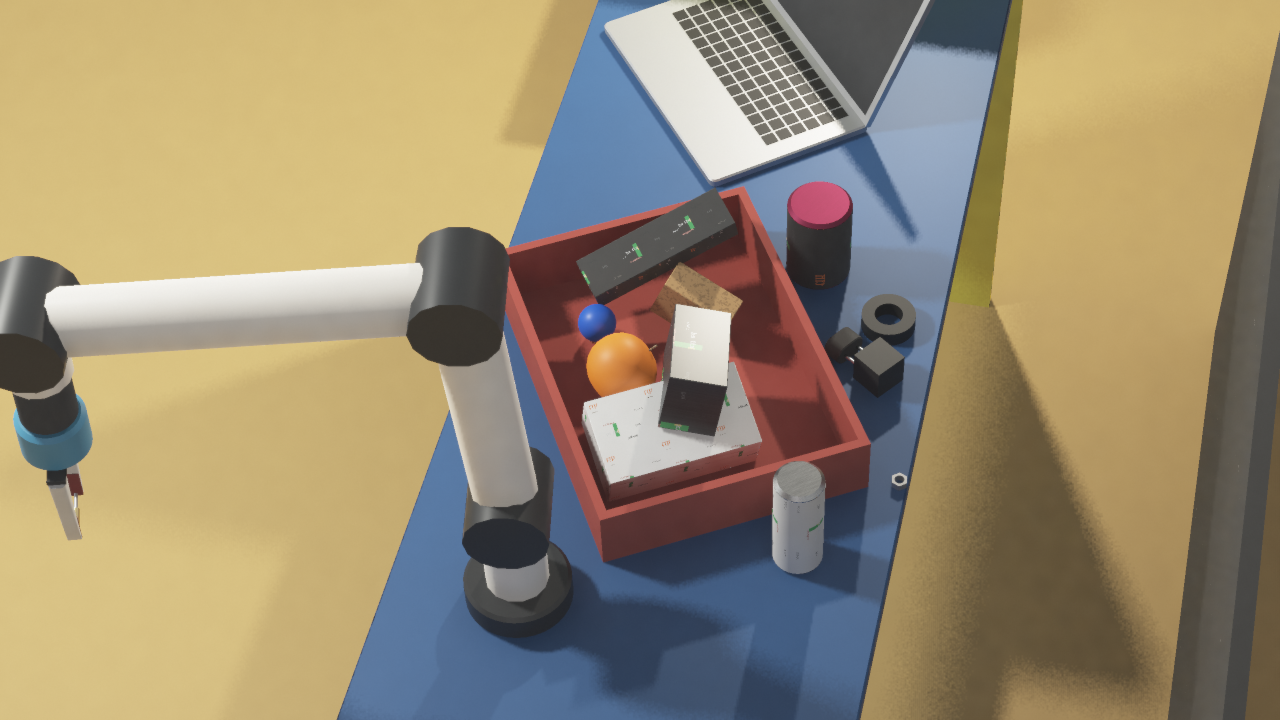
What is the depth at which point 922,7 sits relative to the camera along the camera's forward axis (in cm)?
295.8

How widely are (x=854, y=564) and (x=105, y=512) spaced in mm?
1346

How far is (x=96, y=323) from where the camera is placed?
7.501 feet

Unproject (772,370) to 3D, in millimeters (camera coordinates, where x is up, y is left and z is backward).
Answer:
(-12, -148, -2828)

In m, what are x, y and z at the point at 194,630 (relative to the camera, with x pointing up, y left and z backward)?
(-0.369, 0.607, -3.443)

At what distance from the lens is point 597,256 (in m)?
2.814

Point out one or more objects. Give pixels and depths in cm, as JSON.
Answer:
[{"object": "block", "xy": [878, 367], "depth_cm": 277.8}, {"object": "plug", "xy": [843, 345], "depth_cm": 281.7}]

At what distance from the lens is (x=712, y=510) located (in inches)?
104.87

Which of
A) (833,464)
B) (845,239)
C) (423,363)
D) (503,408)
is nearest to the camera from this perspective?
(503,408)

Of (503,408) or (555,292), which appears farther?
(555,292)

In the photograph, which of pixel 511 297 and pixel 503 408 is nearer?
pixel 503 408

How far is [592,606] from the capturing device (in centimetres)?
263.5

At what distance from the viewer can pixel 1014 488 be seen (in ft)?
11.647

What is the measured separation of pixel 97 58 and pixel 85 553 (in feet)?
3.328

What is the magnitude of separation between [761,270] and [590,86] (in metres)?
0.393

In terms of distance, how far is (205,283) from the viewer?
228.8 cm

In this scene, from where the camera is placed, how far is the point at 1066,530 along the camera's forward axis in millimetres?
3500

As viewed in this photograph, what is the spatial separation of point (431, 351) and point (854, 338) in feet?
2.283
